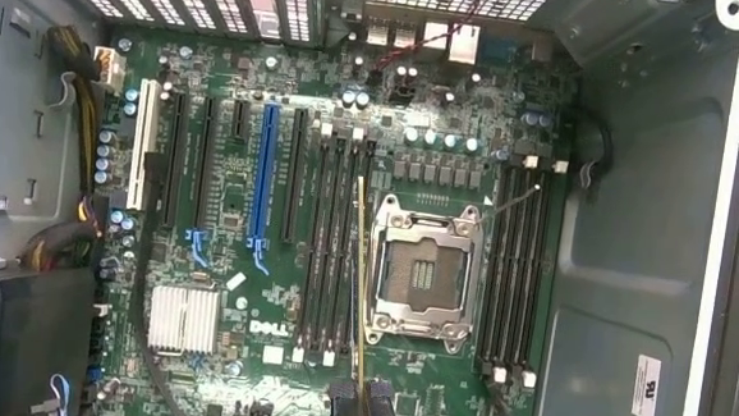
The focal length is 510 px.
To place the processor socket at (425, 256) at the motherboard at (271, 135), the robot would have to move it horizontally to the left in the image.
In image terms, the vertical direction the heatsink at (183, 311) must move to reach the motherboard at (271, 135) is up.
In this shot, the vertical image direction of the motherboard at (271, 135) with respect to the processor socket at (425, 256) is up.
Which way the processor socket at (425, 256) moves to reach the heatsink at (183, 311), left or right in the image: left.
